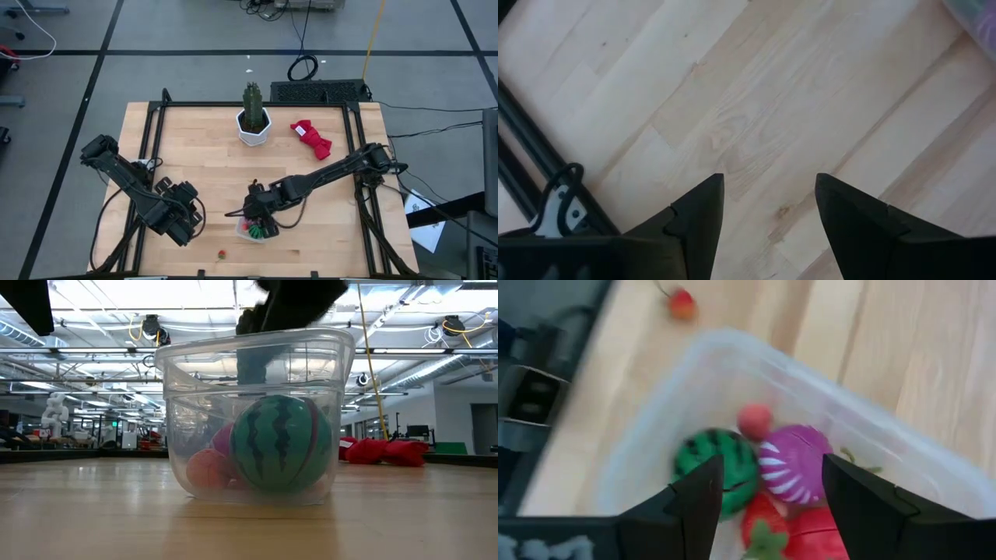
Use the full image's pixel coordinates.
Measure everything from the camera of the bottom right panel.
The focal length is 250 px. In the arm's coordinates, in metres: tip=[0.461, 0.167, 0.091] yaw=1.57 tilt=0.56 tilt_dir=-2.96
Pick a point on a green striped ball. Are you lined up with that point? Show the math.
Green striped ball: at (739, 465)
Going straight down, the gripper lands at: (773, 465)
Gap right in the picture ≈ -0.021 m
Gap up in the picture ≈ 0.000 m
Picture right, in the arm's axes = (cos(yaw), sin(yaw)) = (cos(1.57), sin(1.57)) = (0.001, 1.000)
Picture up, in the arm's axes = (-sin(yaw), cos(yaw)) = (-1.000, 0.001)
Move = gap right × picture right + gap up × picture up = -0.021 × (0.001, 1.000) + 0.000 × (-1.000, 0.001) = (0.000, -0.021) m
Target = tip + move = (0.461, 0.167) + (0.000, -0.021) = (0.461, 0.146) m
Distance to move = √(0.000² + (-0.021)²) = 0.021 m
Lined up (within 0.02 m)? 0.021 ≥ 0.02, so no
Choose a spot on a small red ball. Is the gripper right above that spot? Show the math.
Small red ball: at (753, 420)
Going straight down, the gripper lands at: (773, 465)
Gap right in the picture ≈ -0.014 m
Gap up in the picture ≈ 0.032 m
Picture right, in the arm's axes = (cos(yaw), sin(yaw)) = (cos(1.57), sin(1.57)) = (0.001, 1.000)
Picture up, in the arm's axes = (-sin(yaw), cos(yaw)) = (-1.000, 0.001)
Move = gap right × picture right + gap up × picture up = -0.014 × (0.001, 1.000) + 0.032 × (-1.000, 0.001) = (-0.032, -0.014) m
Target = tip + move = (0.461, 0.167) + (-0.032, -0.014) = (0.429, 0.153) m
Distance to move = √((-0.032)² + (-0.014)²) = 0.035 m
Lined up (within 0.02 m)? 0.035 ≥ 0.02, so no
